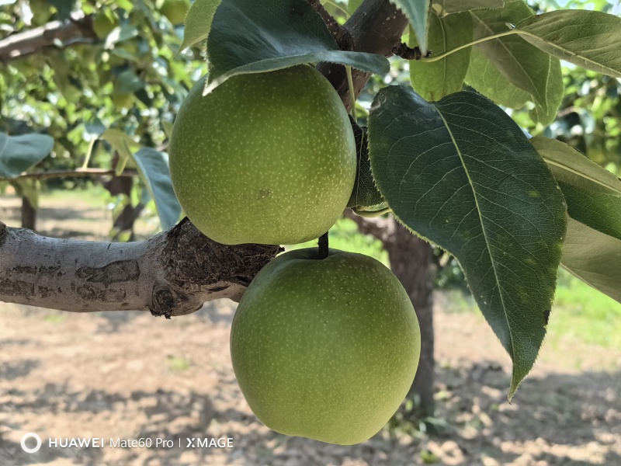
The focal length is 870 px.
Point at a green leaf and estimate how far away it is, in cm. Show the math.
Pixel: (476, 205)
Endpoints: (399, 86), (543, 335)
Size in pixels = √((543 − 399)² + (335 − 86)²) = 288 px
Actual size ≈ 11.5 cm
Distance from the camera = focal length × actual size ÷ size in pixels = 870 × 11.5 ÷ 288 = 34.7 cm
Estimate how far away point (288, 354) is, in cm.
37.7
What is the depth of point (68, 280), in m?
0.424
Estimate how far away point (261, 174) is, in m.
0.355
